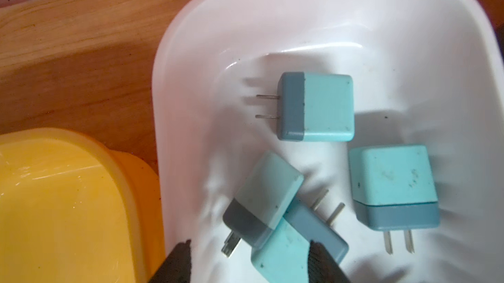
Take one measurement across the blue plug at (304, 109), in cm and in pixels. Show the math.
Physical span ~ 4.0 cm
Edge pixels: (304, 141), (306, 73)
Span in pixels = sqrt((306 - 304)**2 + (141 - 73)**2) = 68 px
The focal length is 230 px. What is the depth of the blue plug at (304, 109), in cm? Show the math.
Depth = focal length * physical span / span in pixels = 230 * 4.0 / 68 = 13.5 cm
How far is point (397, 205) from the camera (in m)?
0.14
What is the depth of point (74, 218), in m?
0.17
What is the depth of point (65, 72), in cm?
18.4
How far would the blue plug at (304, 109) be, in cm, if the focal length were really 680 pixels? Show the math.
Depth = focal length * physical span / span in pixels = 680 * 4.0 / 68 = 40.0 cm
